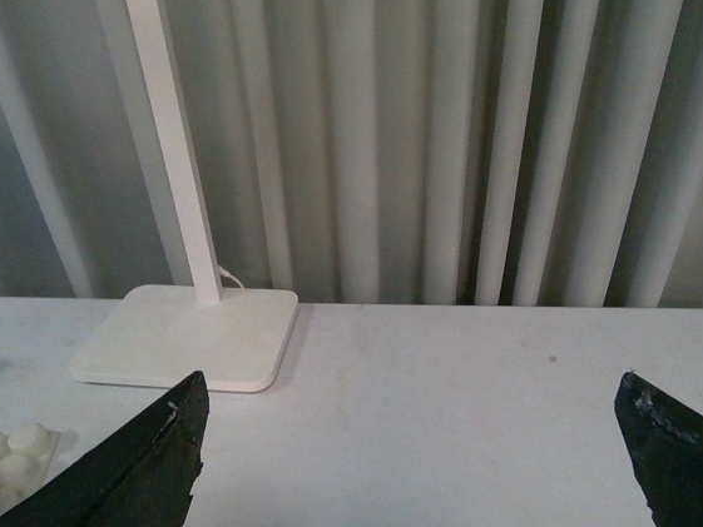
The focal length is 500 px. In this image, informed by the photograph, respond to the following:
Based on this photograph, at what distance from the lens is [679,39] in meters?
0.464

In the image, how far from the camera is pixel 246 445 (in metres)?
0.416

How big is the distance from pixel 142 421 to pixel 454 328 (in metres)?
0.502

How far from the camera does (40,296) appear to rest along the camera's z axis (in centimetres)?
69.4

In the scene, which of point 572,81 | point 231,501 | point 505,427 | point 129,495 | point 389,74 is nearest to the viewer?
point 129,495

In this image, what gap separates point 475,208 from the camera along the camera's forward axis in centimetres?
57.3

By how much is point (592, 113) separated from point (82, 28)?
532 mm

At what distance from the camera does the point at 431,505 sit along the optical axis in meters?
0.363

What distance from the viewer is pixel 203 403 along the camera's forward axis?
0.098 metres

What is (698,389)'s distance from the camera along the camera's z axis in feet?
1.513

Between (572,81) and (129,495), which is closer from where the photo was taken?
(129,495)

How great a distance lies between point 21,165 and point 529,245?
598mm

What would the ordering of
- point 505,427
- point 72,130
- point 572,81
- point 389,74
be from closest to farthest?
point 505,427 → point 572,81 → point 389,74 → point 72,130

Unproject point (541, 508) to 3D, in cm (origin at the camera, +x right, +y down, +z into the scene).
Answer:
(14.0, 18.0, 35.7)

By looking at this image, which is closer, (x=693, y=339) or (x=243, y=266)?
(x=693, y=339)

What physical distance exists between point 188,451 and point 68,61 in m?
0.582

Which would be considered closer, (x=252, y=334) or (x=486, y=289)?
(x=252, y=334)

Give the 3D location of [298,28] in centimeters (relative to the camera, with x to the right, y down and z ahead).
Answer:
(-5.2, -23.5, 50.2)

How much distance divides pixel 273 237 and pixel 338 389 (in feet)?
0.704

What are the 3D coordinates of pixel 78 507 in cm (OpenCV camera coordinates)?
(-3.6, 3.2, 6.4)

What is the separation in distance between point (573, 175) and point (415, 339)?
0.250 metres

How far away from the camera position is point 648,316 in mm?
567

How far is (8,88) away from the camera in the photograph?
0.533 m
